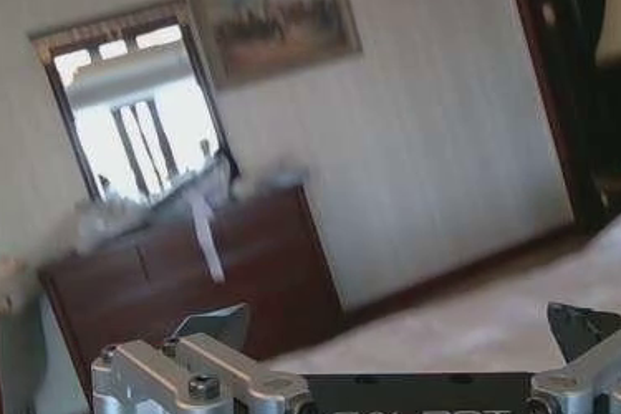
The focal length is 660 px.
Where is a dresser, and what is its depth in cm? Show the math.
Position in the image: (189, 277)
Edge pixels: (63, 335), (325, 257)
Size in pixels = sqrt((325 - 63)**2 + (335 - 257)**2) = 273 px
Real size ~ 116.0 cm
Depth = focal length * real size / size in pixels = 660 * 116.0 / 273 = 280.4 cm
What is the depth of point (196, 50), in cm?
330.5
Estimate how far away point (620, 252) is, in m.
1.697
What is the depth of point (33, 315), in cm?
288.4
